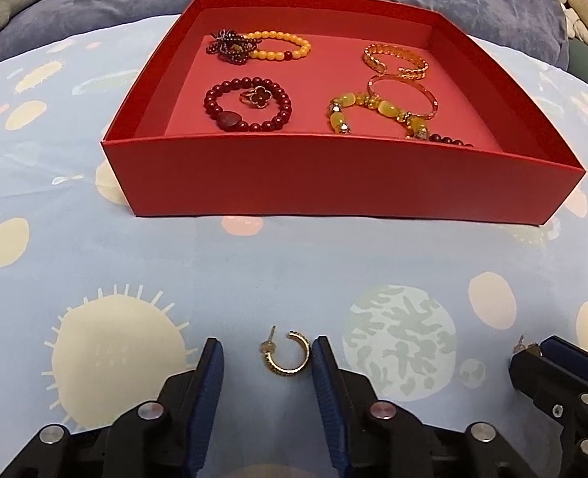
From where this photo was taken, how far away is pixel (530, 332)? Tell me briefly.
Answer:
Pixel (530, 332) sits 13.4 cm from the camera.
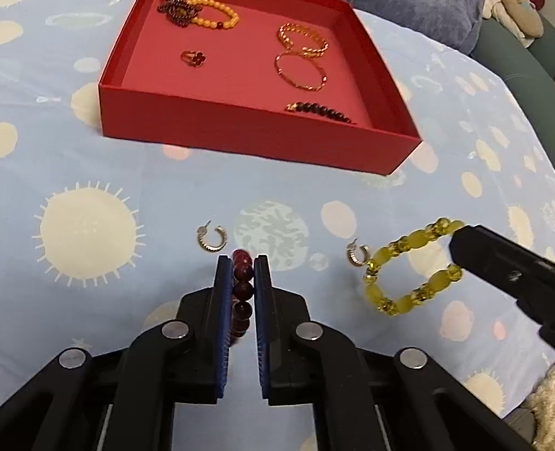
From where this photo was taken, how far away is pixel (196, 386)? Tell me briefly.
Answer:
Pixel (196, 386) sits 7.2 cm from the camera.
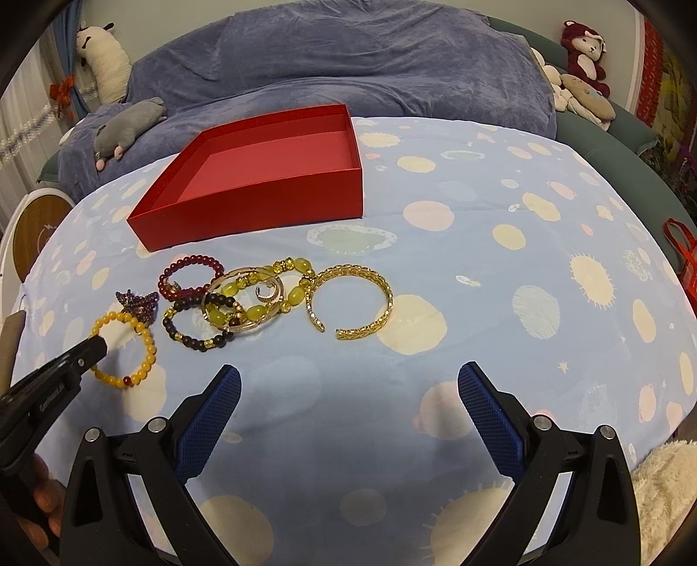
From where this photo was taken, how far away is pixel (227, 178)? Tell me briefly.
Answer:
Pixel (227, 178) sits 30.8 cm from the camera.
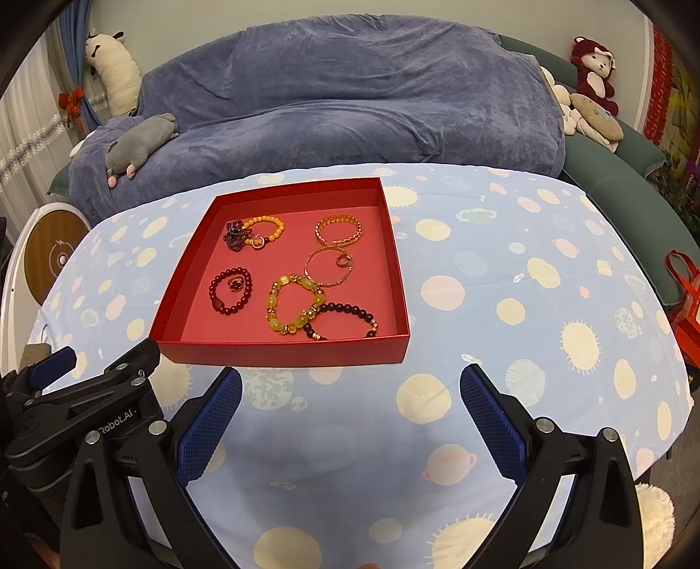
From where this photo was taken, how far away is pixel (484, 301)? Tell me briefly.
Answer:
Pixel (484, 301) sits 26.5 cm from the camera.
